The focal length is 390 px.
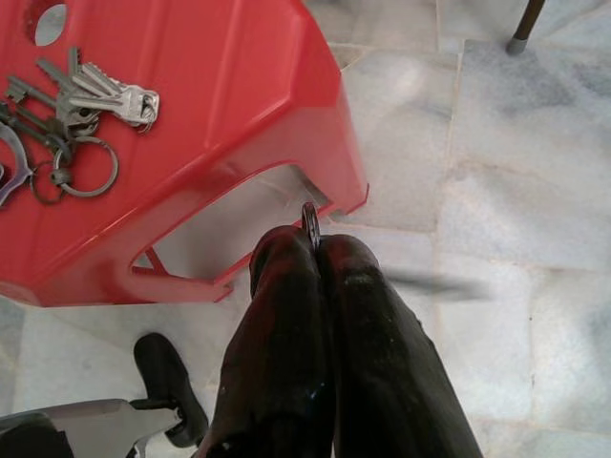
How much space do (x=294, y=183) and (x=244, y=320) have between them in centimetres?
58.9

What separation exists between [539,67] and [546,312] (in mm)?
407

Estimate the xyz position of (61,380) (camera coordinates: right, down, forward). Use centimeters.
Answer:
(-43.4, 28.2, 68.6)

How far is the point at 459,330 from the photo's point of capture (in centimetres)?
63.0

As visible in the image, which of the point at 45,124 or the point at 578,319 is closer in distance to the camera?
the point at 45,124

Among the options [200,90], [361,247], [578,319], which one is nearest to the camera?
[361,247]

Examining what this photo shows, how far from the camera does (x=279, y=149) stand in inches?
10.24

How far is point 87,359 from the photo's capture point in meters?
0.682

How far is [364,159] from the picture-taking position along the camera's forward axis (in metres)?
0.657

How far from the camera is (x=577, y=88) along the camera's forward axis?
62.9cm

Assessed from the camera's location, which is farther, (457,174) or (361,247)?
(457,174)

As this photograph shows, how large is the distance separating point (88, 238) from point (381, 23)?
0.623 m

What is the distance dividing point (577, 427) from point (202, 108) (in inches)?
29.03

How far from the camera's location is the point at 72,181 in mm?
232

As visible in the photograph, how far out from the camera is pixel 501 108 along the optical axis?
63.9 centimetres

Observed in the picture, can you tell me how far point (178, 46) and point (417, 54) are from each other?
543 millimetres

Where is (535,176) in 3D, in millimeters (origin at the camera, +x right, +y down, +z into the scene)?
(384, -79, 630)

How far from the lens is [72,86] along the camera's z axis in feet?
0.740

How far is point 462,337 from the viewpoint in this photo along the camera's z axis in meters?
0.629

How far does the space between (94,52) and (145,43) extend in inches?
1.26

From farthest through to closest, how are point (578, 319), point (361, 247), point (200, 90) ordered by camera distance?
1. point (578, 319)
2. point (200, 90)
3. point (361, 247)

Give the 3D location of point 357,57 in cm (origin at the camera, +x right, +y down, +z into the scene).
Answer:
(9.5, -29.0, 66.8)

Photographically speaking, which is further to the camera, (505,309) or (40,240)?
(505,309)
